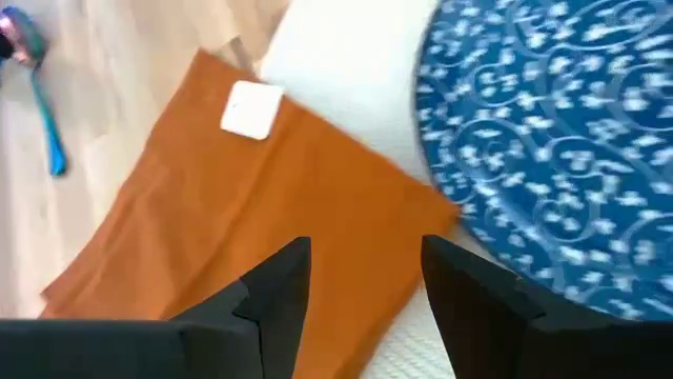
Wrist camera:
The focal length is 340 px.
In this image, the depth of the spot at pixel column 87, row 208 is roughly 281 mm.
The dish @ column 547, row 158 is at a depth of 161 mm.
distance from the dish @ column 547, row 158 to the spot at pixel column 260, row 147 is roughly 163 mm
Judging by eye, the spot at pixel column 212, row 211 is 227 mm from the camera.
From the viewpoint of this photo, the spot at pixel column 102, row 119 is 295 mm away.
